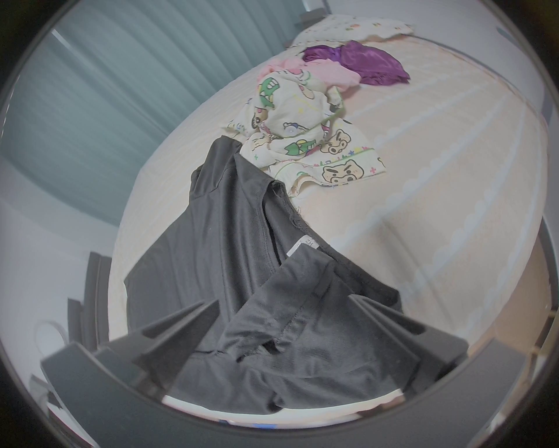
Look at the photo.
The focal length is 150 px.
How far from the camera would you say the spot at pixel (168, 233) is?

About 29.1 cm.

Of the spot at pixel (281, 138) and the spot at pixel (146, 221), which has the smaller depth?

The spot at pixel (281, 138).

Taking depth into account, what's the distance between the spot at pixel (397, 251) and the spot at pixel (281, 138)?

About 19.9 cm.

